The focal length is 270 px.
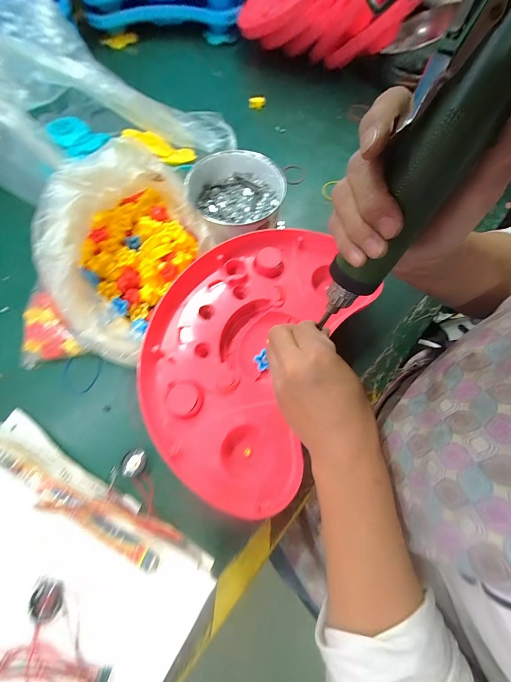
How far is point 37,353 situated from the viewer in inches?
13.49

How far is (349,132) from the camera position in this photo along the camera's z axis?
19.83 inches

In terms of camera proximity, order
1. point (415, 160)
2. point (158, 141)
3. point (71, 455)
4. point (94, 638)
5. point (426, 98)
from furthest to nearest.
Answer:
point (158, 141) > point (71, 455) > point (94, 638) > point (415, 160) > point (426, 98)

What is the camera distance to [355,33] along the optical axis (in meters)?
0.415

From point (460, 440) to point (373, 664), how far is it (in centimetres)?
14.3

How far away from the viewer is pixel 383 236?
0.172 m

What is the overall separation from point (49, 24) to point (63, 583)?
0.682m

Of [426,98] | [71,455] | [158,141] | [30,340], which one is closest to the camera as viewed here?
[426,98]

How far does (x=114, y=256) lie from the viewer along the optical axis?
36.7cm

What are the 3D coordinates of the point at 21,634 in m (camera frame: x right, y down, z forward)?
(-0.198, 0.248, 0.232)

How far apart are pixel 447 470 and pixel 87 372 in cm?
37.3

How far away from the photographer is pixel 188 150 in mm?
464

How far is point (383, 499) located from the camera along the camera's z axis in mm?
189

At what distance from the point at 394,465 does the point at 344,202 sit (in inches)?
7.94

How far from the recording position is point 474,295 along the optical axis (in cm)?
27.1

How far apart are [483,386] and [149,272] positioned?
0.366 m

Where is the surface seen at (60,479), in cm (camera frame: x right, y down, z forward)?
(-20.5, 14.6, 28.8)

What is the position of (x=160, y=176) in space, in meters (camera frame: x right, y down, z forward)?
(-0.128, -0.220, 0.366)

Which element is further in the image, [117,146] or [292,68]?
[292,68]

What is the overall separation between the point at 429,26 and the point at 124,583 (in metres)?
0.860

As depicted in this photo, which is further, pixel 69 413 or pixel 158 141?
pixel 158 141

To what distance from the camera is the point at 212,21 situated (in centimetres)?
45.9

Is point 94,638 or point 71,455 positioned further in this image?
point 71,455
